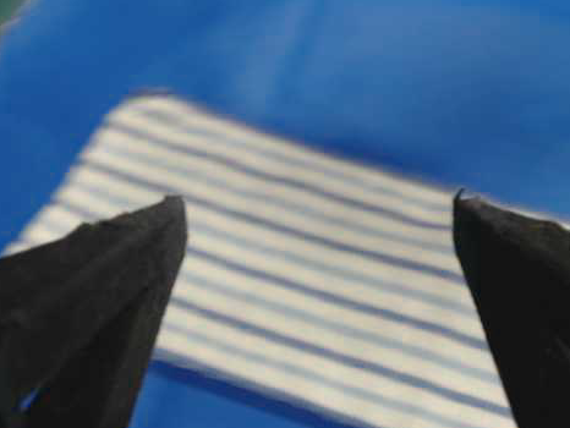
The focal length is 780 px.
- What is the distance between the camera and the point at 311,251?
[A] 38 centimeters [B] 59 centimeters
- [A] 38 centimeters
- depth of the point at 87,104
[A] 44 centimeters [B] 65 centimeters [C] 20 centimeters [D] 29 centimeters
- [A] 44 centimeters
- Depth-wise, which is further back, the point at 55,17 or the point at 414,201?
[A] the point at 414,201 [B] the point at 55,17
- [B] the point at 55,17
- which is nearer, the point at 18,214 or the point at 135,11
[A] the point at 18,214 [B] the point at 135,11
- [A] the point at 18,214
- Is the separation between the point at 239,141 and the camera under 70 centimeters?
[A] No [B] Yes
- [B] Yes
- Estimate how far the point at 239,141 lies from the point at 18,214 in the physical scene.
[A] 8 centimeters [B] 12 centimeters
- [B] 12 centimeters
